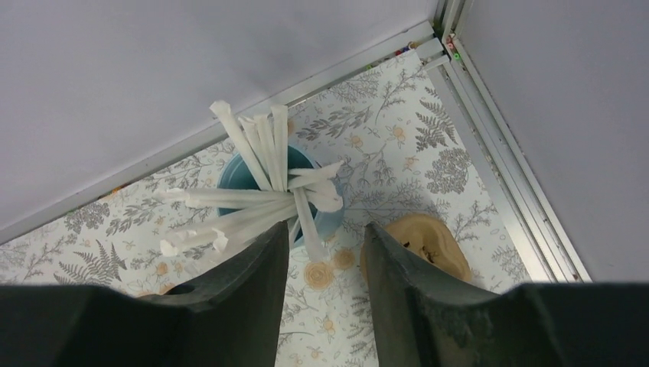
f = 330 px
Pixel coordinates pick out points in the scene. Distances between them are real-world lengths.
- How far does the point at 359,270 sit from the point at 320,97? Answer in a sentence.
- I get 24.6 centimeters.
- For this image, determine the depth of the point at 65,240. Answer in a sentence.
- It's 51.3 centimeters away.
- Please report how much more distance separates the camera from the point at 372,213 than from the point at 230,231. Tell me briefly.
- by 16.3 centimeters
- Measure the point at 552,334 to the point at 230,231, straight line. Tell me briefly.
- Around 26.9 centimeters, point to point.
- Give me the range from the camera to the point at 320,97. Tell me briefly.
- Estimated at 47.3 centimeters.
